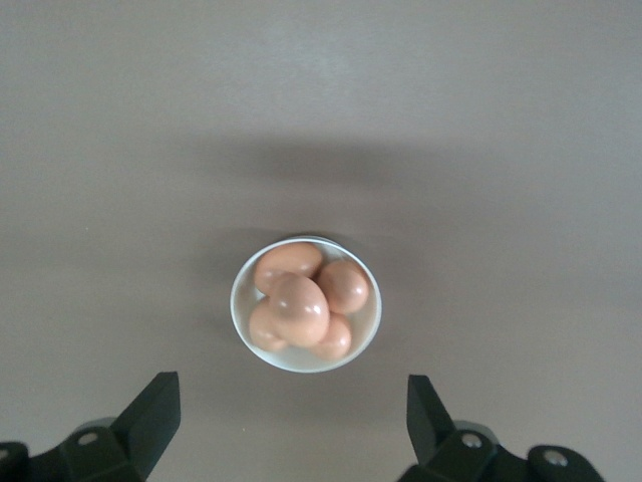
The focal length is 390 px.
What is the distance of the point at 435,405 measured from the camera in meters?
0.123

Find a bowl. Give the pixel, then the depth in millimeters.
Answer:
[245,319], 325 millimeters

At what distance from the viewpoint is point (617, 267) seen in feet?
1.141

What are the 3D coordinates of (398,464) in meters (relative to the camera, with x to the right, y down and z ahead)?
(0.082, 0.243, 0.422)

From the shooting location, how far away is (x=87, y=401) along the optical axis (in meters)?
0.398

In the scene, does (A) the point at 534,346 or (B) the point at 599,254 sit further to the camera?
(A) the point at 534,346

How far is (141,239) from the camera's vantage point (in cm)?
34.2

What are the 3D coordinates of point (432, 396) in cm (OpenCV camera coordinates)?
(3.7, 5.1, 12.9)

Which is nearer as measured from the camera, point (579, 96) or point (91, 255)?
point (579, 96)

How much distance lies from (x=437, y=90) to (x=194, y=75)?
19.0 centimetres

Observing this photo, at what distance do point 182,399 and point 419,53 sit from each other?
15.28 inches

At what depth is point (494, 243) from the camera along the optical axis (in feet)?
1.119

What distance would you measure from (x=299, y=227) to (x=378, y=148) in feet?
0.309

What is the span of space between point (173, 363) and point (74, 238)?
0.485 feet

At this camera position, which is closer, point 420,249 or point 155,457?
point 155,457

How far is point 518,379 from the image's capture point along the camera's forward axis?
38.6cm

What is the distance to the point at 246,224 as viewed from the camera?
1.105 feet

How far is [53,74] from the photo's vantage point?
0.982 feet
